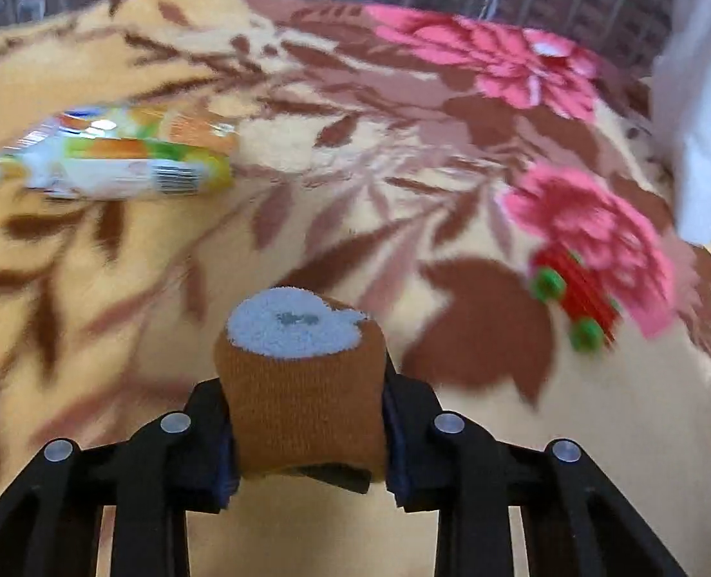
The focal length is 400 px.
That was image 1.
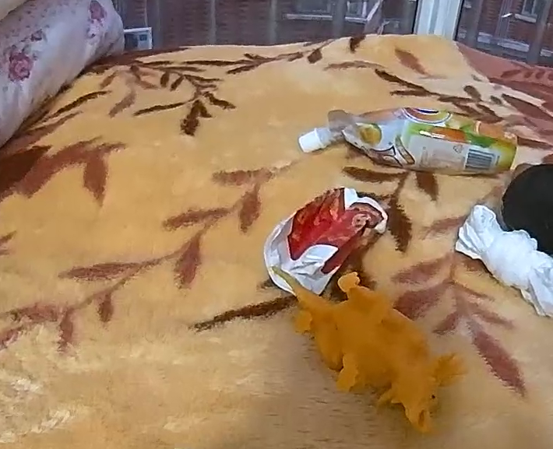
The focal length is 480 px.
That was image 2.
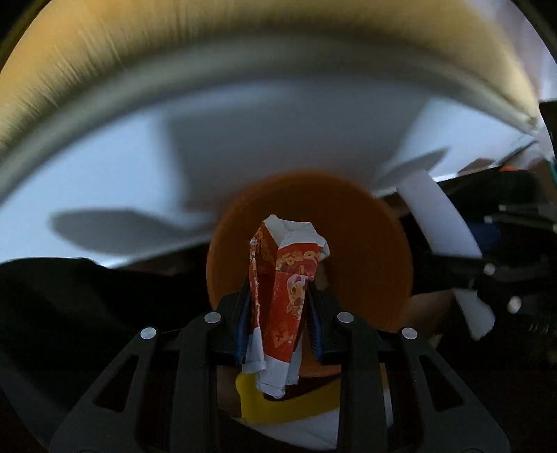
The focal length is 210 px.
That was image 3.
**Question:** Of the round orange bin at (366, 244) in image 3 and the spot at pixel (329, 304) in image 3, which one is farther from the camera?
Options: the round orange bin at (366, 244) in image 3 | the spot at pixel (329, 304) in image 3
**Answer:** the round orange bin at (366, 244) in image 3

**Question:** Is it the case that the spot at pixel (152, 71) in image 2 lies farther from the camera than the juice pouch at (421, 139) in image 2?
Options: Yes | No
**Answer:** Yes

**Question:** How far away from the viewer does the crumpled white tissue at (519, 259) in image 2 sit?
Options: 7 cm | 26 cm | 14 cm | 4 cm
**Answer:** 26 cm

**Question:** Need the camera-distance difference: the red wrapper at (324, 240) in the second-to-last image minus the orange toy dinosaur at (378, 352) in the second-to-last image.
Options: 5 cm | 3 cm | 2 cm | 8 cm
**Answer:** 8 cm

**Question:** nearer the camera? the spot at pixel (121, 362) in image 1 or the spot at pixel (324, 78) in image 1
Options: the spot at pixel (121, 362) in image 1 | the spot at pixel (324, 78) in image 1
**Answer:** the spot at pixel (121, 362) in image 1

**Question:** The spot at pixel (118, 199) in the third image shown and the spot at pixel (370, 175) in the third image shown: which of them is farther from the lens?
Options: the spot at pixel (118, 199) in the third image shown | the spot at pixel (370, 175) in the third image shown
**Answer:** the spot at pixel (370, 175) in the third image shown

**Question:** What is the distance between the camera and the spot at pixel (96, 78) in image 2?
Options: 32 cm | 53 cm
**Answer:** 53 cm

